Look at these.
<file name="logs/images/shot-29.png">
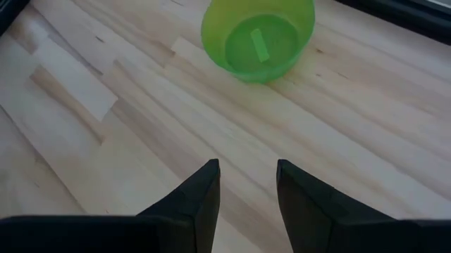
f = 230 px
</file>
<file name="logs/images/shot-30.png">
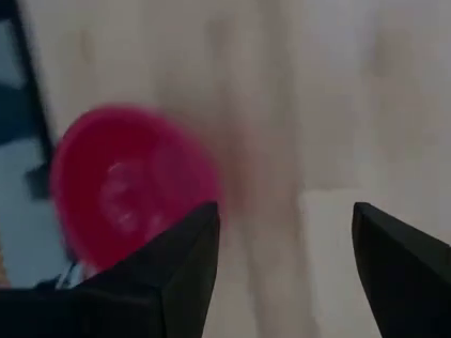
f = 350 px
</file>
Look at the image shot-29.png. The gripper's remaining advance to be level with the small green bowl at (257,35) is twenty-one centimetres.
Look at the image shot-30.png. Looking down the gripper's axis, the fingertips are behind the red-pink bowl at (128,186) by fourteen centimetres.
